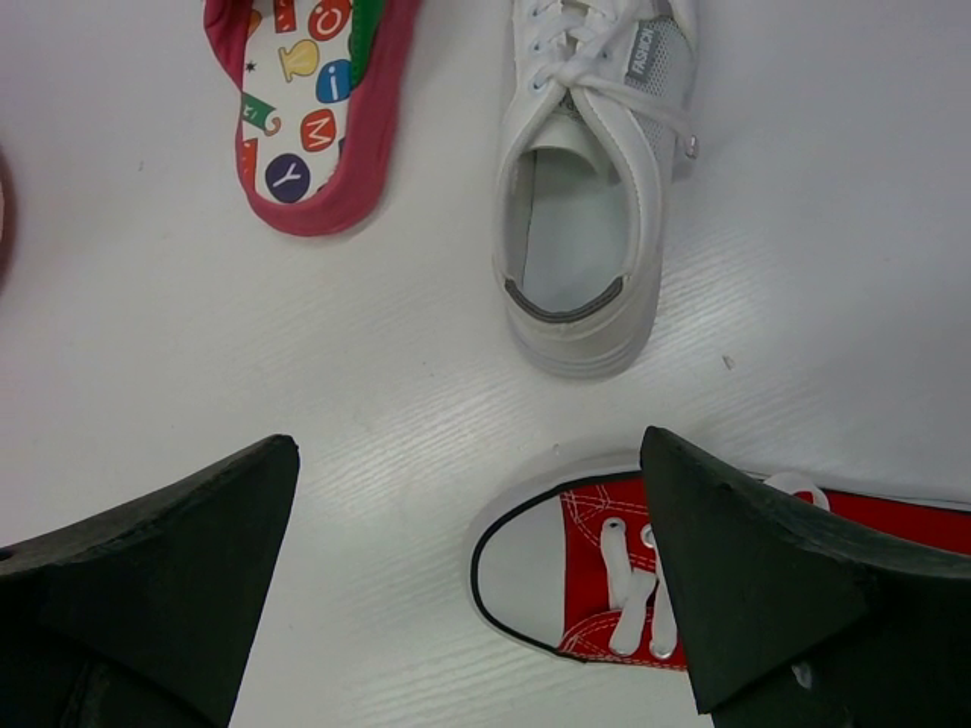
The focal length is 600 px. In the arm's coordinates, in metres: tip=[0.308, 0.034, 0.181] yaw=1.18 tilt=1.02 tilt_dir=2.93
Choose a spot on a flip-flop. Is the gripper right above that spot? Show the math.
Flip-flop: at (314, 67)
Spot straight below the gripper: (563, 442)
Offset right in the image ~ -0.115 m
Offset up in the image ~ 0.190 m
Image right, in the arm's axes = (cos(yaw), sin(yaw)) = (cos(1.18), sin(1.18)) = (0.381, 0.925)
Image up, in the arm's axes = (-sin(yaw), cos(yaw)) = (-0.925, 0.381)
Move = offset right * image right + offset up * image up = -0.115 * (0.381, 0.925) + 0.190 * (-0.925, 0.381) = (-0.220, -0.034) m
Goal = tip + move = (0.308, 0.034) + (-0.220, -0.034) = (0.088, 0.000) m
Length of the move = sqrt((-0.220)**2 + (-0.034)**2) = 0.223 m
Lined up (within 0.02 m)? 0.223 >= 0.02, so no
